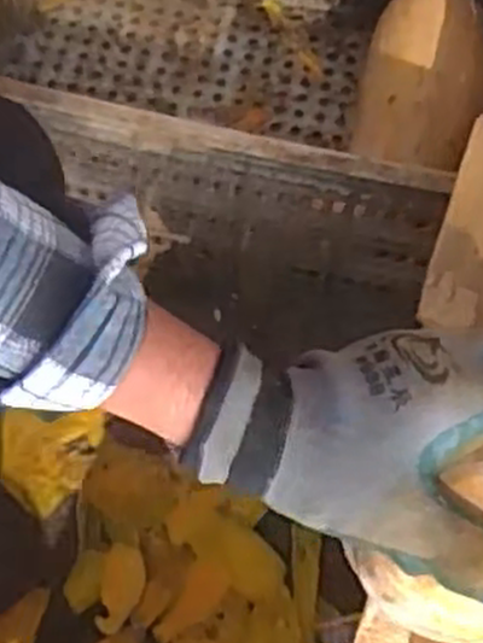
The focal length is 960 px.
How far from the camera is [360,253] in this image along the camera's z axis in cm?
79.8

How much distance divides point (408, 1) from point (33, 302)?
0.577 meters

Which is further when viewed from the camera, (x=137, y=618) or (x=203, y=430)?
(x=137, y=618)

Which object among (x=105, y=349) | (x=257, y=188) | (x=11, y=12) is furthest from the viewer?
(x=11, y=12)

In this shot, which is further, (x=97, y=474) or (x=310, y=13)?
(x=310, y=13)

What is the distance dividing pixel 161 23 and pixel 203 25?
1.73 inches

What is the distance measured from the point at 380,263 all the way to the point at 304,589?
271mm

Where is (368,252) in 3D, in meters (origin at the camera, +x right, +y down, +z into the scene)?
(0.105, -0.057, 0.793)

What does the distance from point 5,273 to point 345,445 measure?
0.148 m

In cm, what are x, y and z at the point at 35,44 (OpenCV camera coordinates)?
(-21.2, -28.5, 94.8)

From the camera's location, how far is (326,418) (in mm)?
383

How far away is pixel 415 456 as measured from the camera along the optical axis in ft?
1.214

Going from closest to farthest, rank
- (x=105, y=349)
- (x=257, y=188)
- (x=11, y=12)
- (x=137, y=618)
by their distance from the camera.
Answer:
1. (x=105, y=349)
2. (x=257, y=188)
3. (x=137, y=618)
4. (x=11, y=12)

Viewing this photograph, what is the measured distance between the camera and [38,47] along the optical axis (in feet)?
3.111

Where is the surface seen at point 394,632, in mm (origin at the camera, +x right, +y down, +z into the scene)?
(71, 144, 474)

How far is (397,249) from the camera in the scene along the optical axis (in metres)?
0.780

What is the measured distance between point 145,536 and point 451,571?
0.487 metres

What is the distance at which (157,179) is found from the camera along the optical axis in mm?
723

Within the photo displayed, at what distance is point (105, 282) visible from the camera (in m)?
0.362

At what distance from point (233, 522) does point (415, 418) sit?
1.521ft

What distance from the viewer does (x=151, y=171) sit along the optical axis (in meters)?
0.714

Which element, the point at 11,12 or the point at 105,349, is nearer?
the point at 105,349

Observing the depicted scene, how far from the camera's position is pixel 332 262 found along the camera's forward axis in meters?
0.824
